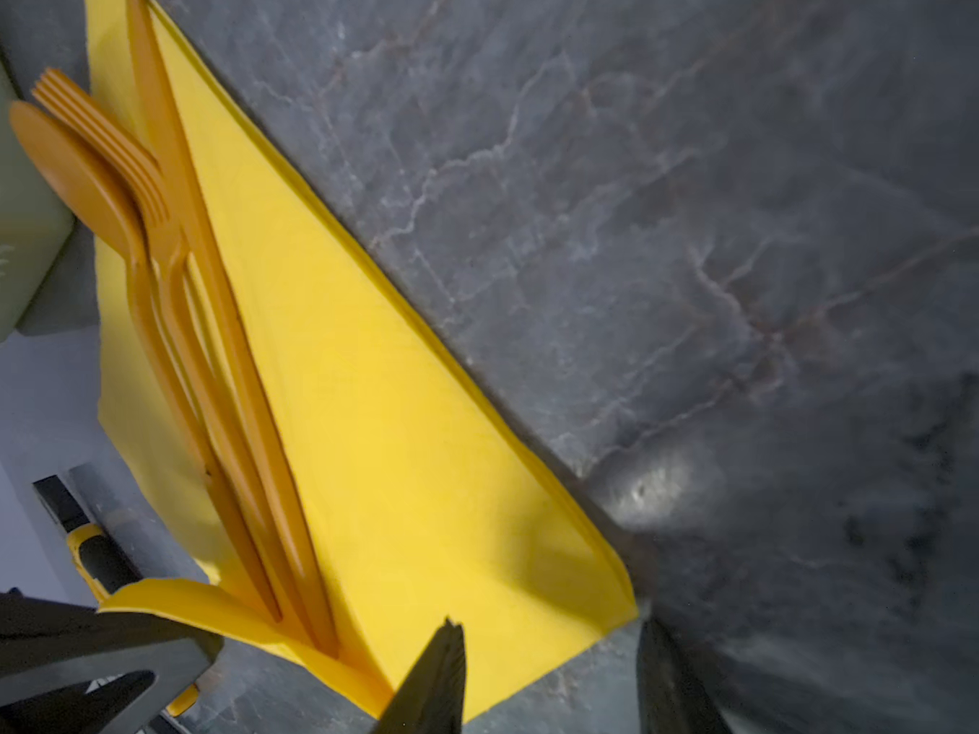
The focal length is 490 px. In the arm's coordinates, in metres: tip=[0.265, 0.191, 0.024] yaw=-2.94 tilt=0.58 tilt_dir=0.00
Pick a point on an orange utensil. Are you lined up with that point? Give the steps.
Orange utensil: pixel (88, 185)
Spot straight below the gripper: (567, 620)
Error right in the image ≈ -0.159 m
Error up in the image ≈ 0.080 m
Image right, in the arm's axes = (cos(yaw), sin(yaw)) = (cos(-2.94), sin(-2.94)) = (-0.980, -0.200)
Image up, in the arm's axes = (-sin(yaw), cos(yaw)) = (0.200, -0.980)
Move = error right · image right + error up · image up = -0.159 · (-0.980, -0.200) + 0.080 · (0.200, -0.980) = (0.172, -0.047) m
Target = tip + move = (0.265, 0.191) + (0.172, -0.047) = (0.437, 0.144) m
Distance to move = √(0.172² + (-0.047)²) = 0.178 m
Lined up (within 0.02 m)? 0.178 ≥ 0.02, so no
